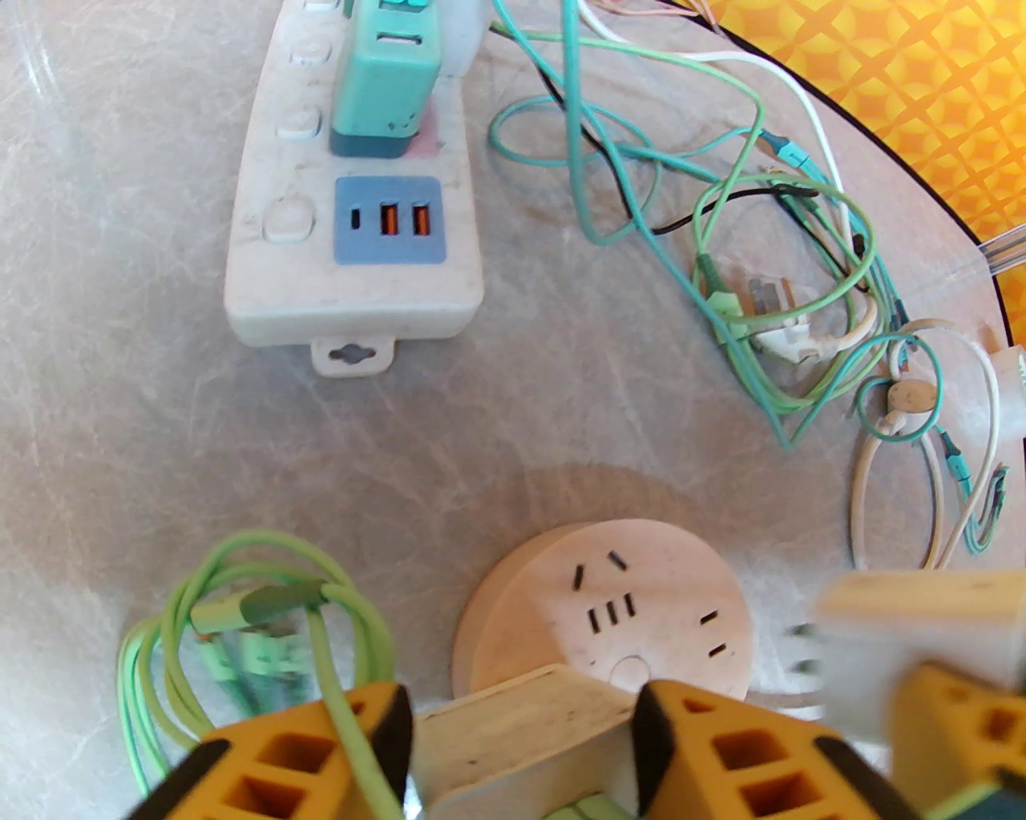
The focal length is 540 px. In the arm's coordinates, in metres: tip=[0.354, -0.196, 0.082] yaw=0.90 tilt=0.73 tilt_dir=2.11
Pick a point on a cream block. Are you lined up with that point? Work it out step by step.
Cream block: at (523, 737)
Going straight down, the gripper lands at: (408, 619)
Error right in the picture ≈ 0.010 m
Error up in the picture ≈ -0.015 m
Picture right, in the arm's axes = (cos(yaw), sin(yaw)) = (cos(0.90), sin(0.90)) = (0.622, 0.783)
Picture up, in the arm's axes = (-sin(yaw), cos(yaw)) = (-0.783, 0.622)
Move = error right × picture right + error up × picture up = 0.010 × (0.622, 0.783) + (-0.015) × (-0.783, 0.622) = (0.018, -0.001) m
Target = tip + move = (0.354, -0.196) + (0.018, -0.001) = (0.372, -0.197) m
Length of the move = √(0.018² + (-0.001)²) = 0.018 m
Lined up (within 0.02 m)? 0.018 < 0.02, so yes
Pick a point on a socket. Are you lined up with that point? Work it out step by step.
Socket: at (600, 609)
Going straight down, the gripper lands at: (408, 619)
Error right in the picture ≈ 0.051 m
Error up in the picture ≈ 0.005 m
Picture right, in the arm's axes = (cos(yaw), sin(yaw)) = (cos(0.90), sin(0.90)) = (0.622, 0.783)
Picture up, in the arm's axes = (-sin(yaw), cos(yaw)) = (-0.783, 0.622)
Move = error right × picture right + error up × picture up = 0.051 × (0.622, 0.783) + 0.005 × (-0.783, 0.622) = (0.028, 0.043) m
Target = tip + move = (0.354, -0.196) + (0.028, 0.043) = (0.382, -0.153) m
Length of the move = √(0.028² + 0.043²) = 0.051 m
Lined up (within 0.02 m)? 0.051 ≥ 0.02, so no
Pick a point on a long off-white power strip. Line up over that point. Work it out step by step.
Long off-white power strip: at (353, 264)
Going straight down, the gripper lands at: (408, 619)
Error right in the picture ≈ -0.025 m
Error up in the picture ≈ 0.102 m
Picture right, in the arm's axes = (cos(yaw), sin(yaw)) = (cos(0.90), sin(0.90)) = (0.622, 0.783)
Picture up, in the arm's axes = (-sin(yaw), cos(yaw)) = (-0.783, 0.622)
Move = error right × picture right + error up × picture up = -0.025 × (0.622, 0.783) + 0.102 × (-0.783, 0.622) = (-0.095, 0.044) m
Target = tip + move = (0.354, -0.196) + (-0.095, 0.044) = (0.259, -0.152) m
Length of the move = √((-0.095)² + 0.044²) = 0.105 m
Lined up to begin with (within 0.02 m)? 0.105 ≥ 0.02, so no
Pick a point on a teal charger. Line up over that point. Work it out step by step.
Teal charger: at (385, 88)
Going straight down, the gripper lands at: (408, 619)
Error right in the picture ≈ -0.025 m
Error up in the picture ≈ 0.141 m
Picture right, in the arm's axes = (cos(yaw), sin(yaw)) = (cos(0.90), sin(0.90)) = (0.622, 0.783)
Picture up, in the arm's axes = (-sin(yaw), cos(yaw)) = (-0.783, 0.622)
Move = error right × picture right + error up × picture up = -0.025 × (0.622, 0.783) + 0.141 × (-0.783, 0.622) = (-0.126, 0.068) m
Target = tip + move = (0.354, -0.196) + (-0.126, 0.068) = (0.228, -0.128) m
Length of the move = √((-0.126)² + 0.068²) = 0.143 m
Lined up to begin with (within 0.02 m)? 0.143 ≥ 0.02, so no
